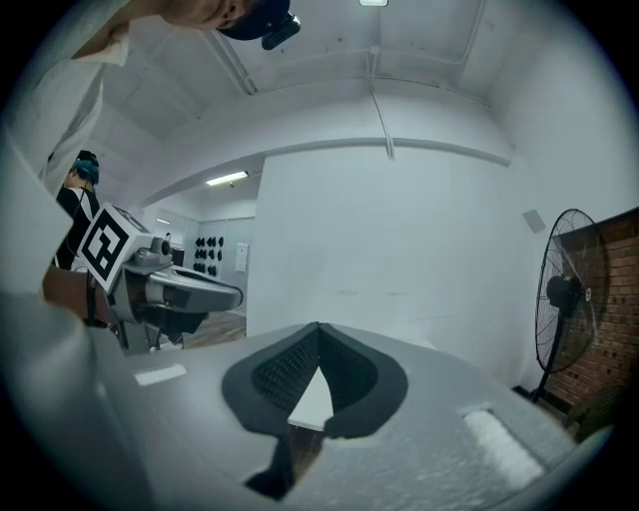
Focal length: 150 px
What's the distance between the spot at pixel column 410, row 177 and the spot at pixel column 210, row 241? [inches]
201.2
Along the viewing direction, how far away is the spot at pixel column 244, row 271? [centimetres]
357.4
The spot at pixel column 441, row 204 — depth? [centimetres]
79.7
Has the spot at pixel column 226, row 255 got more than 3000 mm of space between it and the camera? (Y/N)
Y
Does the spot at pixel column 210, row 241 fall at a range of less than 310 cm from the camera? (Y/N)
N
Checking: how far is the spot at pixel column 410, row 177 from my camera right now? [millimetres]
866
